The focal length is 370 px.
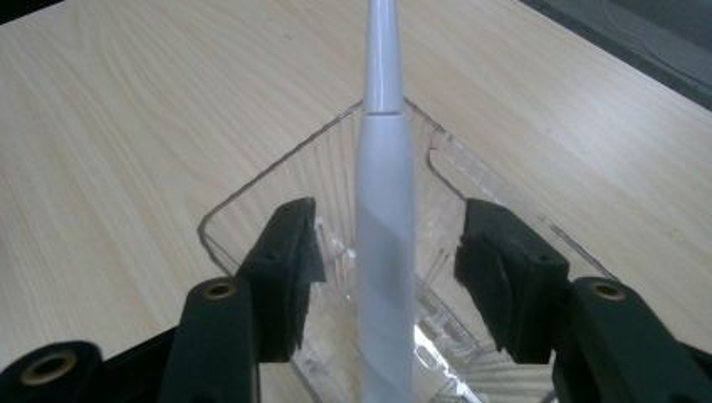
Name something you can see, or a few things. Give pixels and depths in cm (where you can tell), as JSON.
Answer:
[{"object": "toothbrush handle", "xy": [383, 209], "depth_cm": 12.8}, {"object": "clear box", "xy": [244, 215]}]

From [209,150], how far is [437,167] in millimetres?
190

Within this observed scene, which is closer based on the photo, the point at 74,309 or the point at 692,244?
the point at 74,309

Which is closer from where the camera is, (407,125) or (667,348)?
(667,348)

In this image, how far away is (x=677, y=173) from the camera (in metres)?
0.263

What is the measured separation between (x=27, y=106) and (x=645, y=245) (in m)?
0.467

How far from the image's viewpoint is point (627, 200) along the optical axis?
252 mm

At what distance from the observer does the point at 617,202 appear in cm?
25.2

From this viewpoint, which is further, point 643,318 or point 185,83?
point 185,83

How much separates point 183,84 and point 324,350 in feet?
0.788

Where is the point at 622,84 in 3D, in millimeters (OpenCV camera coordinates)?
(225, -98, 305)

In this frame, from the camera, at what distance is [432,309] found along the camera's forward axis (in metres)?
0.214

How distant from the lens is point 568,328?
0.070 metres

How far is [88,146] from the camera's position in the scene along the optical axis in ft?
0.891

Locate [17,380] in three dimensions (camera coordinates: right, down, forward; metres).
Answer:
(-0.047, 0.025, 0.051)

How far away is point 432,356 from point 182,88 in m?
0.276

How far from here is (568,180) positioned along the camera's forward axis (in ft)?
0.853

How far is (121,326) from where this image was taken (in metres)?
0.211
